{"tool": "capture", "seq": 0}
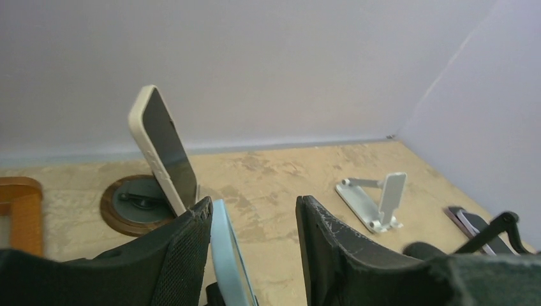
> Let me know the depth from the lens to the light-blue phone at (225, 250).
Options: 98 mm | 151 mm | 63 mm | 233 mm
151 mm
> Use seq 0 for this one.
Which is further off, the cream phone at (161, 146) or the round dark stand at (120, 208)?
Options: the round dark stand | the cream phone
the round dark stand
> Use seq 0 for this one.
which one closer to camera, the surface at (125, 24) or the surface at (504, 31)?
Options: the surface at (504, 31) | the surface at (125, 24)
the surface at (125, 24)
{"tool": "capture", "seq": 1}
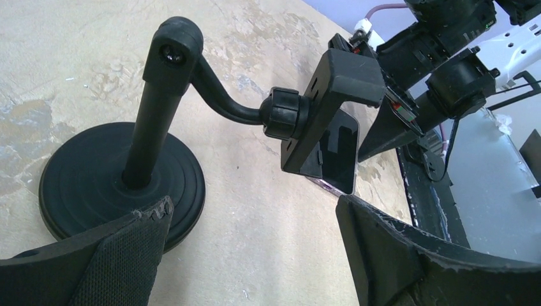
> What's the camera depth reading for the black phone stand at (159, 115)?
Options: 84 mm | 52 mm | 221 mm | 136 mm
136 mm
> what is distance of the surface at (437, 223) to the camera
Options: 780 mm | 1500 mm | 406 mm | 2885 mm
406 mm
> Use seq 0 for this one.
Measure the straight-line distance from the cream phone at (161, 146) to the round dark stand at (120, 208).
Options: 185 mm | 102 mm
102 mm
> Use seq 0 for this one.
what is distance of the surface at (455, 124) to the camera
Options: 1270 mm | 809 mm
809 mm
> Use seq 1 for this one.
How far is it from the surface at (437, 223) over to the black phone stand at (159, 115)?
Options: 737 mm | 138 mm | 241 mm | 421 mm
421 mm
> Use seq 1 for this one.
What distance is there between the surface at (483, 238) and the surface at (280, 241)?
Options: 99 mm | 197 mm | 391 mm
391 mm
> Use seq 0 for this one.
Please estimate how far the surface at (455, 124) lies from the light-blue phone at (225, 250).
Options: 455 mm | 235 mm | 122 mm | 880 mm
880 mm
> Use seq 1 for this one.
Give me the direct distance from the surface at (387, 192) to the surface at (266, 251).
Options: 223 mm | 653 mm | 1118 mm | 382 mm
223 mm
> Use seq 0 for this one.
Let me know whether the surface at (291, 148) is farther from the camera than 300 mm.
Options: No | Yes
Yes
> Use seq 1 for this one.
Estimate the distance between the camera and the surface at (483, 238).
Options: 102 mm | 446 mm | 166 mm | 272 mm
446 mm
